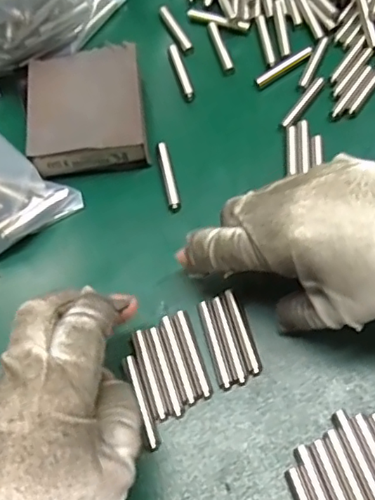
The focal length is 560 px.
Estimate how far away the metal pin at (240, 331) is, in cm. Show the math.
Endpoints: (228, 289), (257, 374)
Physical size ≈ 4.9 cm
Apparent size = √((257 - 228)² + (374 - 289)²) = 90 px
Depth = focal length · physical size / apparent size = 560 · 4.9 / 90 = 30.5 cm
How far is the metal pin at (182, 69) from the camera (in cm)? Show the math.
Endpoints: (170, 44), (191, 101)
Physical size ≈ 4.2 cm
Apparent size = √((191 - 170)² + (101 - 44)²) = 61 px
Depth = focal length · physical size / apparent size = 560 · 4.2 / 61 = 38.6 cm
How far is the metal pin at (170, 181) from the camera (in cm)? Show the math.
Endpoints: (160, 141), (176, 212)
Physical size ≈ 4.5 cm
Apparent size = √((176 - 160)² + (212 - 141)²) = 73 px
Depth = focal length · physical size / apparent size = 560 · 4.5 / 73 = 34.5 cm
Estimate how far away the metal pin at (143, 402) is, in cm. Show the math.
Endpoints: (127, 356), (156, 449)
Physical size ≈ 4.9 cm
Apparent size = √((156 - 127)² + (449 - 356)²) = 97 px
Depth = focal length · physical size / apparent size = 560 · 4.9 / 97 = 28.3 cm
